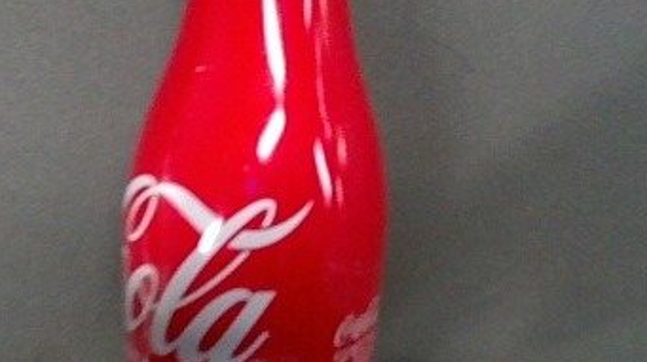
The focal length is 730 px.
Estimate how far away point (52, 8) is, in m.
0.16
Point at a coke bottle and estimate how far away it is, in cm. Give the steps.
Position in the image: (253, 194)
Edges: (129, 182), (382, 182)
Size in pixels = 382 - 129 = 253 px
True size: about 4.5 cm
Distance from the camera = focal length * true size / size in pixels = 730 * 4.5 / 253 = 13.0 cm
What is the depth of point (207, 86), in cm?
12.3
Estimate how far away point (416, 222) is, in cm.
17.2
